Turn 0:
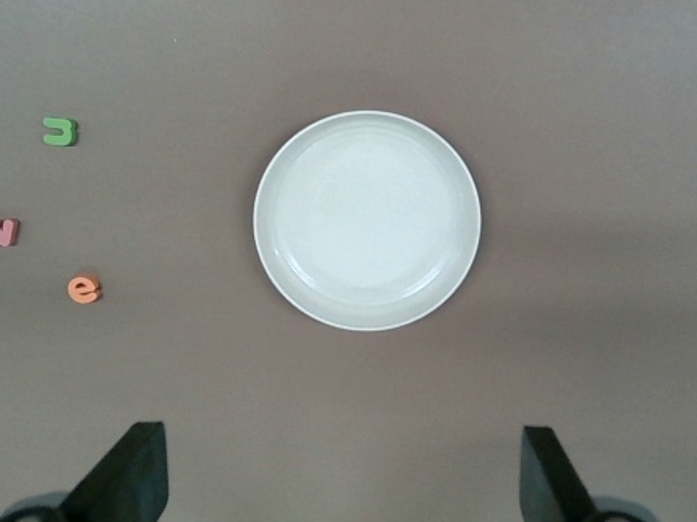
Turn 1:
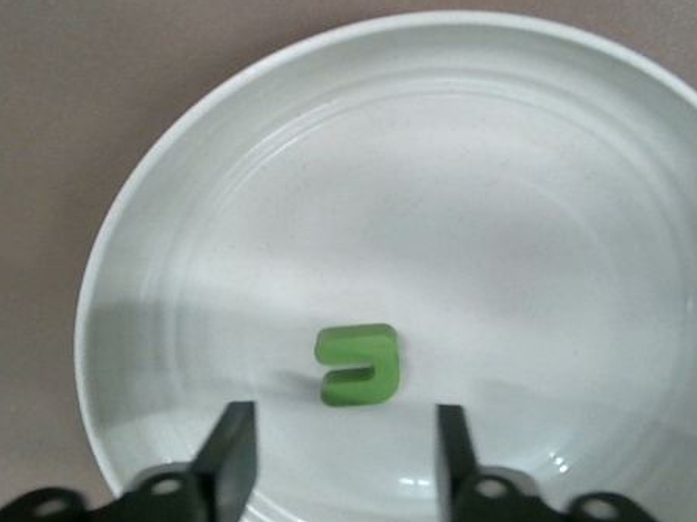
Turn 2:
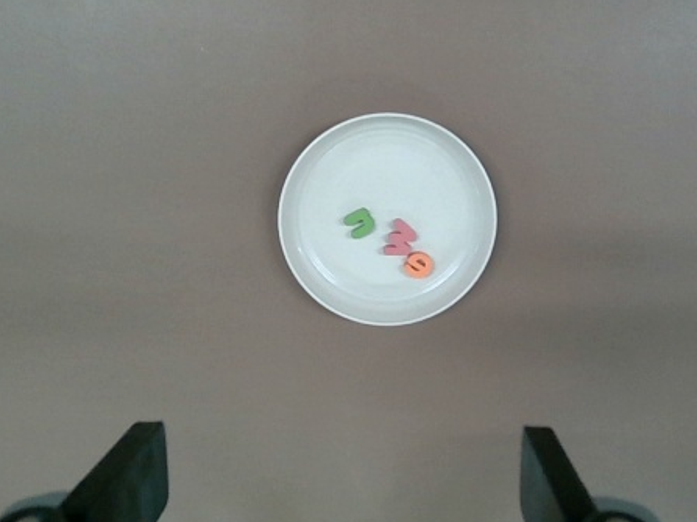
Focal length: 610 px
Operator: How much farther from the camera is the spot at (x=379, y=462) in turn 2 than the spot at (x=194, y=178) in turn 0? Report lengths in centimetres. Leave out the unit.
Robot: 10
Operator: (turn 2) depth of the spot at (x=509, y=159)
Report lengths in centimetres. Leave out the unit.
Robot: 55
